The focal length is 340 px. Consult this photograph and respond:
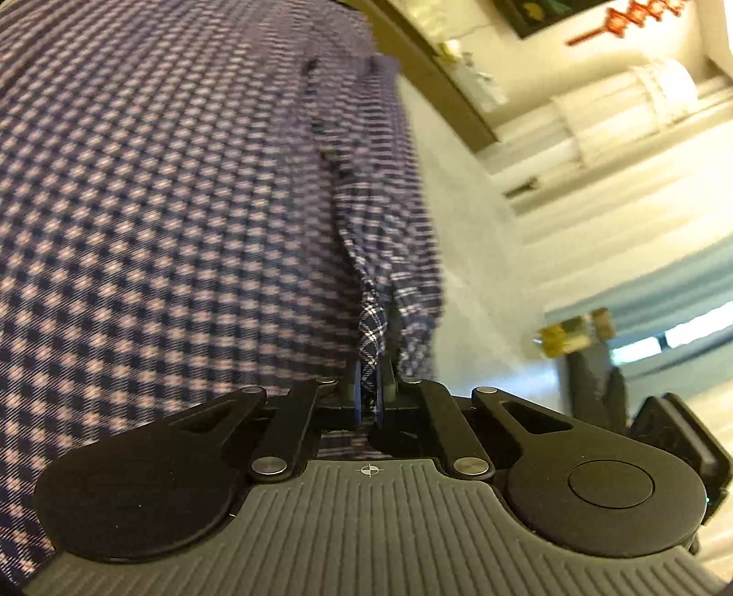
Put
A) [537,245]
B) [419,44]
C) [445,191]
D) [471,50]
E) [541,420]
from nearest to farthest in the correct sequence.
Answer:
[541,420]
[445,191]
[419,44]
[471,50]
[537,245]

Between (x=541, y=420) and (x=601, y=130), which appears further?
(x=601, y=130)

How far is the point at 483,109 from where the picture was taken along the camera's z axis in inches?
70.84

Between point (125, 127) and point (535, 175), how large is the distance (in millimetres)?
2194

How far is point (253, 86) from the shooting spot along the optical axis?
178 mm

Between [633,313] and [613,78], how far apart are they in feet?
4.49

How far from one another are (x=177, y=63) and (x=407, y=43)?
146.3cm

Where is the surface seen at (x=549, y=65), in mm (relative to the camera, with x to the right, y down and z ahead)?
(1076, -1367, 1561)

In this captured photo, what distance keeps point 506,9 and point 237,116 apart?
1.85m

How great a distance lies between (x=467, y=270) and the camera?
38.1 cm

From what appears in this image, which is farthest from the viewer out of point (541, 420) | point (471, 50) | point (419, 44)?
point (471, 50)

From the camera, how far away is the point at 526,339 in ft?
1.63

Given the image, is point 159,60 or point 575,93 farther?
point 575,93

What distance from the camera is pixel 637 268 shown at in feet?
4.70

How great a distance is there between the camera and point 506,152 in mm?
1826

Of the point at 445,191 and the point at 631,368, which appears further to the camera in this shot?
the point at 631,368

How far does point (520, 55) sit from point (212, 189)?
7.006 feet

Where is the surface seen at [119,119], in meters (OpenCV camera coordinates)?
(-0.110, -0.074, 0.104)

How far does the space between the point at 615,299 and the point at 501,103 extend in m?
1.34

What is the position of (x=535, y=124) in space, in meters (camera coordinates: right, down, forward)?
(0.951, -0.969, 1.690)

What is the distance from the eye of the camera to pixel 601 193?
5.509 ft

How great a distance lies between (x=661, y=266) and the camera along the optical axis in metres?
1.33

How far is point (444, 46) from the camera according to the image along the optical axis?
1.44 metres
